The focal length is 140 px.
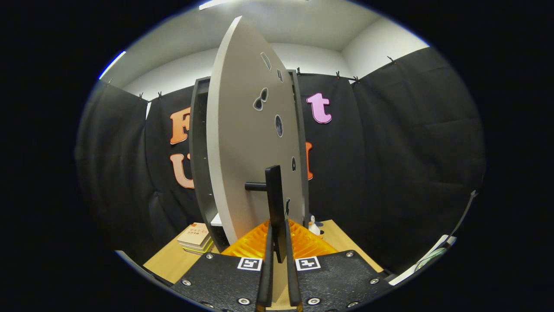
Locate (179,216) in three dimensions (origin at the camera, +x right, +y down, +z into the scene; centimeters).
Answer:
(-77.2, 48.0, 79.4)

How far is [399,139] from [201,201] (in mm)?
1135

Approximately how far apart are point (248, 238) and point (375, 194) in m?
1.115

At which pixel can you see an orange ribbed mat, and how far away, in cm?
(249,247), 8.7 cm

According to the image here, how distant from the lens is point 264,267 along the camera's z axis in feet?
0.205

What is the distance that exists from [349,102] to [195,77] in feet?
4.312

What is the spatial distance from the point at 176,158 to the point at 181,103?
1.637 feet

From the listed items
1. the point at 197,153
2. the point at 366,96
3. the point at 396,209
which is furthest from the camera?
the point at 366,96

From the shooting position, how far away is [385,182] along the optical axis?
820mm

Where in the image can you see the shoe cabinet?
(200, 147)

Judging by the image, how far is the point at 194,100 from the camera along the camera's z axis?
1.195ft

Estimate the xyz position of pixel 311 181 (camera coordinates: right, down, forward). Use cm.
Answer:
(20.0, 14.9, 89.7)

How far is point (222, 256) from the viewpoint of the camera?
0.063m

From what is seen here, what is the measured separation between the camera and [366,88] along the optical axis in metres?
0.845

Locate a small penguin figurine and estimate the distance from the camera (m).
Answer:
(314, 225), 0.669 m

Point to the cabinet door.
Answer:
(246,143)

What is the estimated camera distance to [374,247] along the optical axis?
798mm

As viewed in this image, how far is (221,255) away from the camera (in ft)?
0.209

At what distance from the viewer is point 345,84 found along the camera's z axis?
89.9 cm

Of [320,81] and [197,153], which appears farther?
[320,81]

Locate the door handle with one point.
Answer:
(275, 208)

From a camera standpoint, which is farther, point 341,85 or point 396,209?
point 341,85
